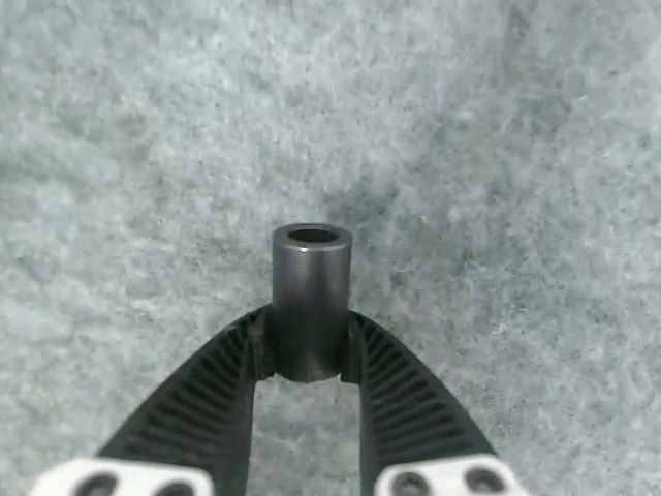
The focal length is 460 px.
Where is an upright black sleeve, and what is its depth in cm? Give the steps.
Position in the image: (311, 295)
Opposite edges: (310, 381), (312, 223)
Apparent size = √((312 - 310)² + (381 - 223)²) = 158 px
Real size ≈ 4.0 cm
Depth = focal length × real size / apparent size = 460 × 4.0 / 158 = 11.6 cm
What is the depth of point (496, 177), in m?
0.140
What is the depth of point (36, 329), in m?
0.127
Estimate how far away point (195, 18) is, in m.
0.124
